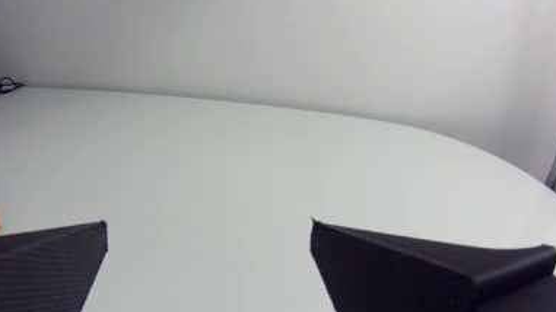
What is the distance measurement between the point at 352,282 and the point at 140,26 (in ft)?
2.724

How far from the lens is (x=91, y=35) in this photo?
2.515 ft

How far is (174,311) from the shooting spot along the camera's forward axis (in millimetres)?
282

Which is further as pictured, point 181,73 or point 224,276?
point 181,73

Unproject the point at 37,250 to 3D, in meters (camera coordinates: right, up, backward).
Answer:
(-0.053, -0.022, -0.058)

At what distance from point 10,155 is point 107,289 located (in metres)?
0.408

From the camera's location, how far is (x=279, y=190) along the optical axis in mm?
482

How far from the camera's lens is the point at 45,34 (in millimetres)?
773

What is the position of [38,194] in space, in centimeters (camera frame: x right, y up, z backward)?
(-35.2, -6.2, -40.0)

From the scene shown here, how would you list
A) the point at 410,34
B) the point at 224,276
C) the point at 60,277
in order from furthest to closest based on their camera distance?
the point at 410,34
the point at 224,276
the point at 60,277

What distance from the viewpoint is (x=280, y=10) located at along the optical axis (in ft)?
2.265

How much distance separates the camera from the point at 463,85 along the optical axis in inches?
27.89

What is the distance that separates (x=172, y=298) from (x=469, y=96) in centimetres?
77.1

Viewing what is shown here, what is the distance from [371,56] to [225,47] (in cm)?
34.1

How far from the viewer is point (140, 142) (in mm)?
577

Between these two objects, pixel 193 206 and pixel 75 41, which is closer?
pixel 193 206

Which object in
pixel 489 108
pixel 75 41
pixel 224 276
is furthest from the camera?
pixel 75 41

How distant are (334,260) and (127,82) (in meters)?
0.872

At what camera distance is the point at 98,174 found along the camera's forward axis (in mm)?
468

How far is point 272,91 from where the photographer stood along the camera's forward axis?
2.579 ft

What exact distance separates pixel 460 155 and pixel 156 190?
60.0 cm

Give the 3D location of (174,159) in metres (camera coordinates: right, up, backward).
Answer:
(-0.170, -0.006, -0.530)

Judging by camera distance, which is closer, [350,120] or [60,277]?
[60,277]
